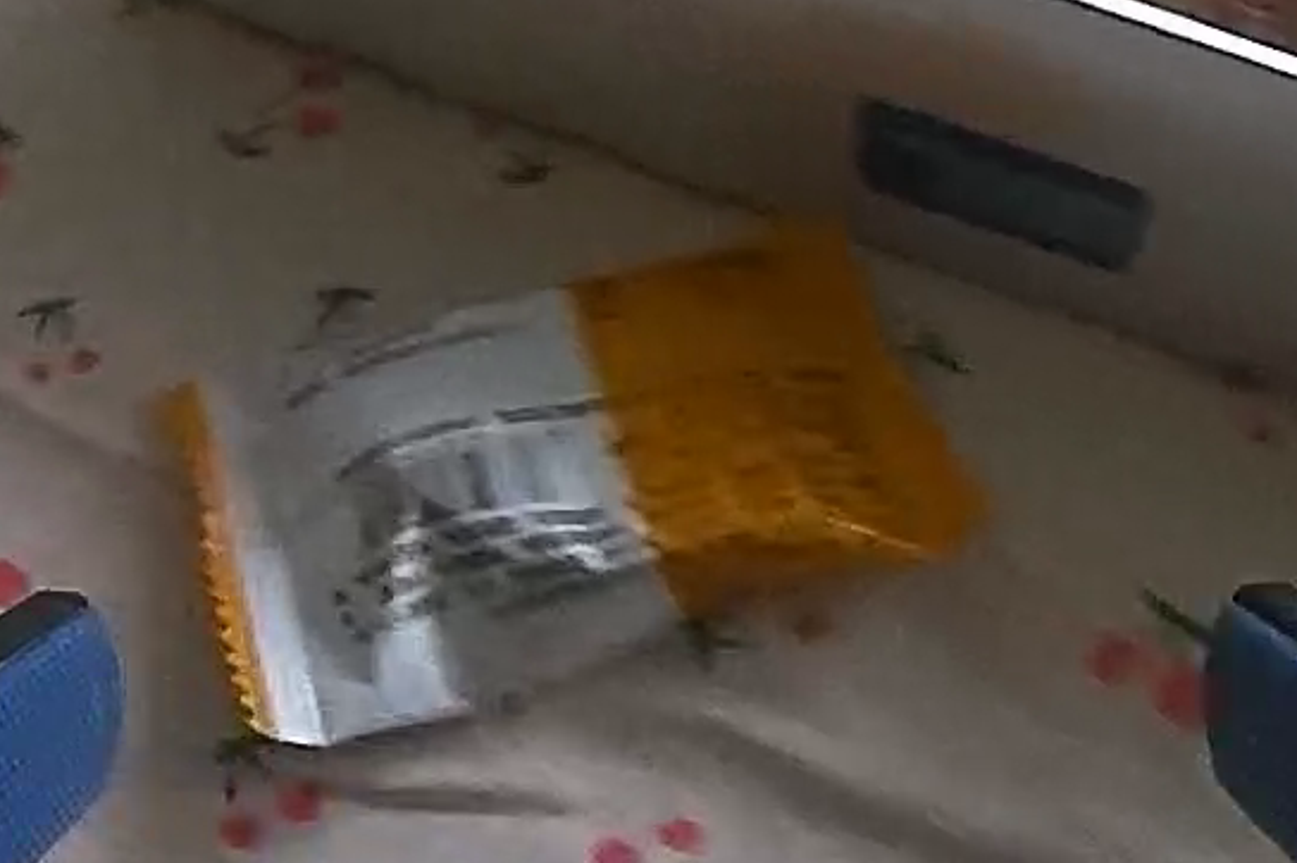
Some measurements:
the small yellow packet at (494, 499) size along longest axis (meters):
0.073
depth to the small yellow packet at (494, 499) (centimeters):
16.6
